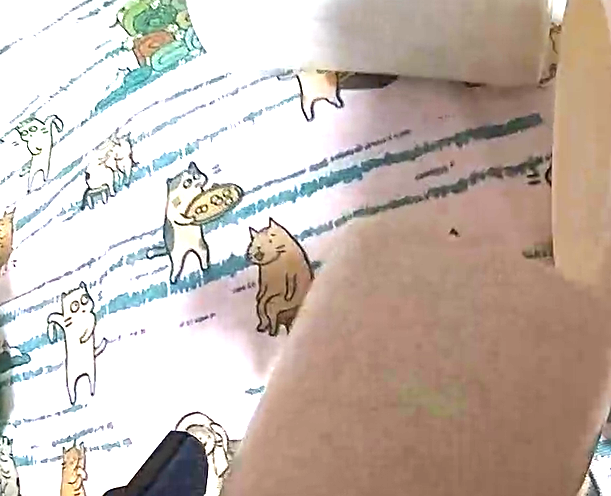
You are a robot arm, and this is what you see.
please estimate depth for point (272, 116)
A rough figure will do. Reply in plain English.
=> About 0.20 meters.
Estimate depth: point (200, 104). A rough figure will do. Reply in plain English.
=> 0.22 meters or so.
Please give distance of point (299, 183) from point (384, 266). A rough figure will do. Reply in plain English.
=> The distance is about 0.09 meters.
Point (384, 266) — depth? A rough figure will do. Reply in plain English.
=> I'd estimate 0.09 meters.
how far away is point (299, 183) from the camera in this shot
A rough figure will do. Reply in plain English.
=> That's 0.18 meters.
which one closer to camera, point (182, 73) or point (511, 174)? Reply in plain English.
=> Point (511, 174) is in front.
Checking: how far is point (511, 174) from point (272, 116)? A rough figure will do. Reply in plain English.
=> approx 0.10 meters
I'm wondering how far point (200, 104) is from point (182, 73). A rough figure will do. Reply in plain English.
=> roughly 0.03 meters
